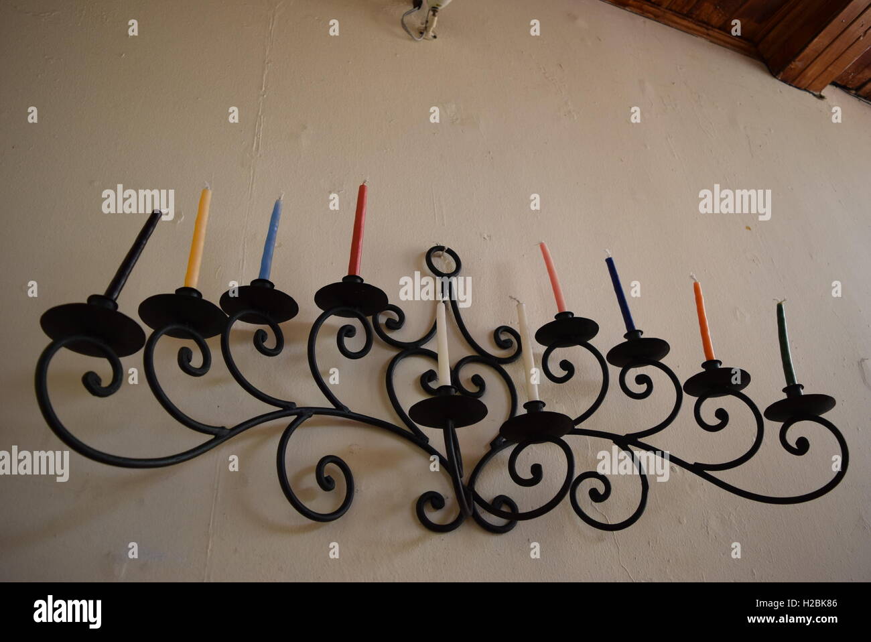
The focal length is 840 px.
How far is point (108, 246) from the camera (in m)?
1.226
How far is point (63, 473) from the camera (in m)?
1.066
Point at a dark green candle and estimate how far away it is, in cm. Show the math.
Position in the image: (784, 346)
Edges: (778, 301), (790, 385)
Size in the image = √((790 − 778)² + (385 − 301)²) = 85 px
Real size ≈ 11.5 cm
Depth = focal length × real size ÷ size in the image = 840 × 11.5 ÷ 85 = 113.6 cm
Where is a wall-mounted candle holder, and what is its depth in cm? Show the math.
Position in the image: (432, 409)
Edges: (48, 348), (847, 452)
Size in the image = √((847 − 48)² + (452 − 348)²) = 806 px
Real size ≈ 105.7 cm
Depth = focal length × real size ÷ size in the image = 840 × 105.7 ÷ 806 = 110.2 cm
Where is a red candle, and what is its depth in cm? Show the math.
Position in the image: (358, 232)
Edges: (353, 273), (364, 180)
Size in the image = √((364 − 353)² + (273 − 180)²) = 94 px
Real size ≈ 12.3 cm
Depth = focal length × real size ÷ size in the image = 840 × 12.3 ÷ 94 = 109.9 cm
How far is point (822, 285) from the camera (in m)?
1.566
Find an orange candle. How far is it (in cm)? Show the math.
Position in the image: (197, 238)
Edges: (190, 287), (208, 186)
Size in the image = √((208 − 190)² + (287 − 186)²) = 103 px
Real size ≈ 12.2 cm
Depth = focal length × real size ÷ size in the image = 840 × 12.2 ÷ 103 = 99.5 cm
